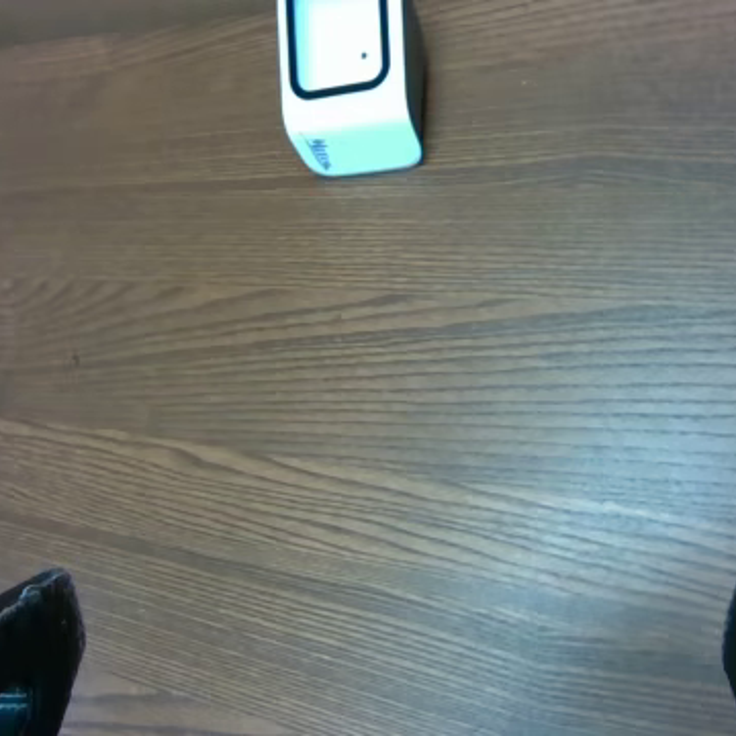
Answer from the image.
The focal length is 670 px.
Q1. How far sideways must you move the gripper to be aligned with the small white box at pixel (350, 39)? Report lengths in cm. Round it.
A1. 4 left

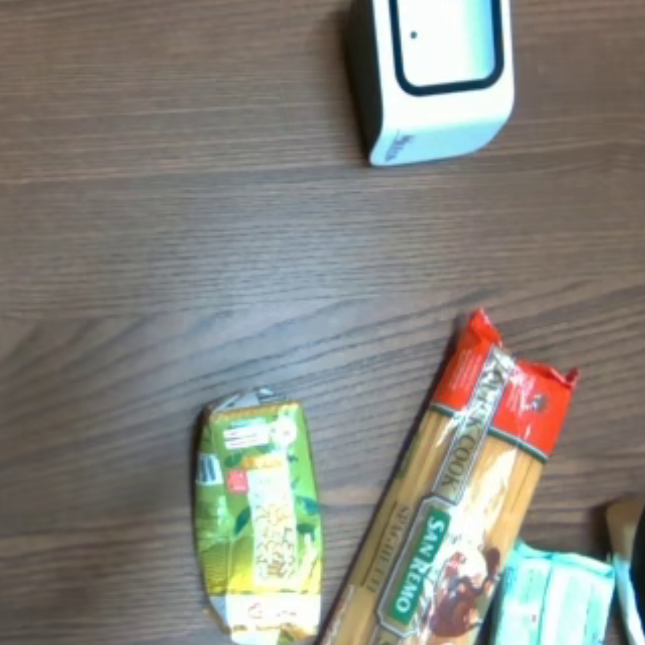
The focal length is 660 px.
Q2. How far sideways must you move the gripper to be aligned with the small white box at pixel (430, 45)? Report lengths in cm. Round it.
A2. 9 right

